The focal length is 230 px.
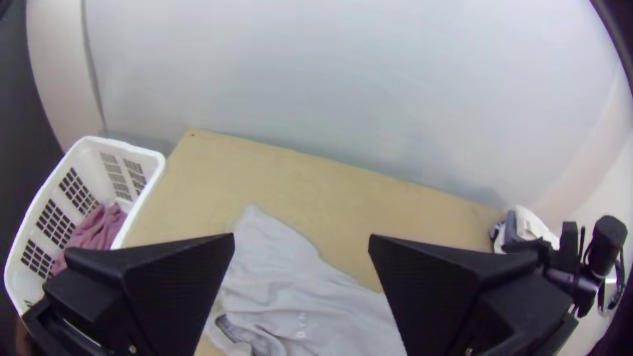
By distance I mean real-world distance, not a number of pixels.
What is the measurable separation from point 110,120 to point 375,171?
85.3 cm

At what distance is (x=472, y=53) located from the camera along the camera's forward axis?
326 millimetres

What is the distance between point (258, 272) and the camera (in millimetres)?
357

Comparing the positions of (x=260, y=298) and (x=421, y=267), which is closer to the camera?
(x=421, y=267)

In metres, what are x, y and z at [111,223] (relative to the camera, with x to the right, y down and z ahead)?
(-0.587, 0.128, 0.515)

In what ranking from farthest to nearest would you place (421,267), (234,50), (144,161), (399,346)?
(144,161) → (234,50) → (399,346) → (421,267)

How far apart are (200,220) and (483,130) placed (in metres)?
0.73

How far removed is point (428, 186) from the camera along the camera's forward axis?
0.65 m

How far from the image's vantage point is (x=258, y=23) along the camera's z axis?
35.2 centimetres

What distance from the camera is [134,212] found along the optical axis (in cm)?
35.6

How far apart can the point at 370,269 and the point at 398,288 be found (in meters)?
0.36

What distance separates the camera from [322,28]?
0.35 metres

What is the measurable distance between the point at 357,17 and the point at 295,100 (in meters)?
0.23

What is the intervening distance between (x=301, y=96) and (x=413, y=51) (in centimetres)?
26.4

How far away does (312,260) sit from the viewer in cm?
39.5

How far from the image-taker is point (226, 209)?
425mm

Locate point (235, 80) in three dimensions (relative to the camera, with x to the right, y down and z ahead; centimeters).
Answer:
(-14.3, -22.4, 44.9)

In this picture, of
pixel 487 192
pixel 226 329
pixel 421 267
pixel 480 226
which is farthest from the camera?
pixel 487 192

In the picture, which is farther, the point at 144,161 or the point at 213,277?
the point at 144,161

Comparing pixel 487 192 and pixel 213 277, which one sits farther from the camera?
pixel 487 192

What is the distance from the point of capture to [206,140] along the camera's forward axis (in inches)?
20.99

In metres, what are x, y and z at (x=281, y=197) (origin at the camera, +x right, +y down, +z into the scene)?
(-0.039, 0.031, 0.472)

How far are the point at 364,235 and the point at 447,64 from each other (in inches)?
16.36
